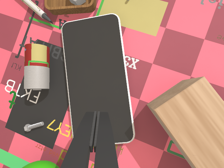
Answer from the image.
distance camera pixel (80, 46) I'd estimate 6.2 inches.
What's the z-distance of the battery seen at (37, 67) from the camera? Depth: 5.8 inches.
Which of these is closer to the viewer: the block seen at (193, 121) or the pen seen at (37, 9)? The block is in front.
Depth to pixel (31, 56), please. I'd estimate 5.7 inches.
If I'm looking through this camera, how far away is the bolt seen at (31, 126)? It's roughly 6.4 inches from the lens.
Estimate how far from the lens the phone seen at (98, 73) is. Close to 6.1 inches.
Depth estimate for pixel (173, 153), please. It's 5.9 inches away.
